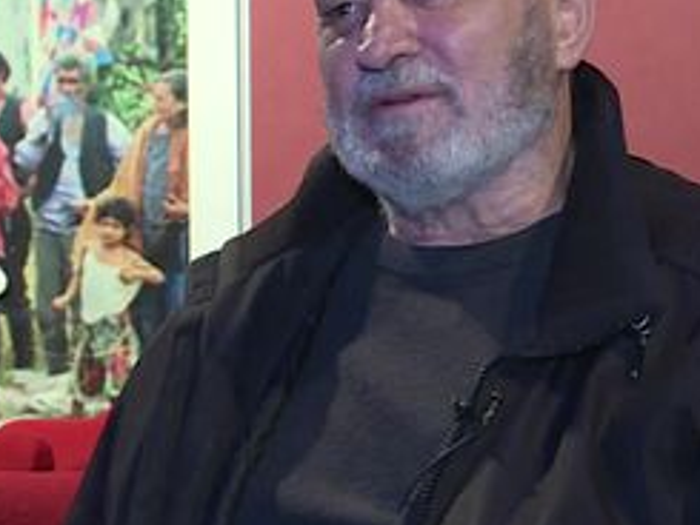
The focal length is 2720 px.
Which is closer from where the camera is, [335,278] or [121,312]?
[335,278]

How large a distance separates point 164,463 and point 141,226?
834cm

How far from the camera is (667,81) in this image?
9.74 m

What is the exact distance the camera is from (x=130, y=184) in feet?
35.7

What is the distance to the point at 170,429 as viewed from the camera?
2592 mm

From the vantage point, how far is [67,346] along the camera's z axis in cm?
1100

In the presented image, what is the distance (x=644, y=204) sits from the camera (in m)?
2.55

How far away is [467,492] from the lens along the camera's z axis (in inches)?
94.9

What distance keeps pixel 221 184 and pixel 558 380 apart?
317 inches

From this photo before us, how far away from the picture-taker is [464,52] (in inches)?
105

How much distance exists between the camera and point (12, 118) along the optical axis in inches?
436

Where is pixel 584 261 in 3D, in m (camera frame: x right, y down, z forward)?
(0.21, 0.00, 2.48)

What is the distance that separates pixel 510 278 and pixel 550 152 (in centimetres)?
15

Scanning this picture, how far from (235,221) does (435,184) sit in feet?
25.7

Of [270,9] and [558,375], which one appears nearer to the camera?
[558,375]

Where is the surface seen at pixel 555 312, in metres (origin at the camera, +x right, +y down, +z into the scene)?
(0.18, 0.04, 2.45)

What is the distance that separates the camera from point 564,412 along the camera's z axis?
8.03ft

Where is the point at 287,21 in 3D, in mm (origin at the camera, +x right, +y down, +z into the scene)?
(-238, -913, 10314)

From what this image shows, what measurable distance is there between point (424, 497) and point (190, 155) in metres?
8.23

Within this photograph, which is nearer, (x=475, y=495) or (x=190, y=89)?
(x=475, y=495)

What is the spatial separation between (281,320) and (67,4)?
8478mm
